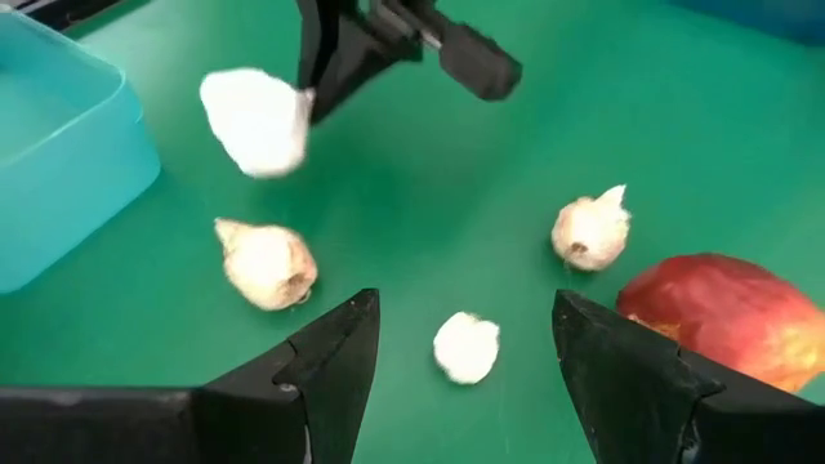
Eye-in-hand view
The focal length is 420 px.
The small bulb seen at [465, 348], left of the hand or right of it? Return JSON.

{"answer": "right"}

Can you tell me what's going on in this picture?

Several pale, garlic-like bulbs and white lumps, a red-and-yellow fruit-like object and a teal container are on or above a green surface, with black gripper fingers in the foreground and another black gripper at the top.

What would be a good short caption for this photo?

Robot grippers over a green tabletop

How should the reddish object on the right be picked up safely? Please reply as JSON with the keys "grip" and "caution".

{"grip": "close the fingers gently around its middle", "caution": "avoid squeezing hard, as it looks like a fruit and could bruise"}

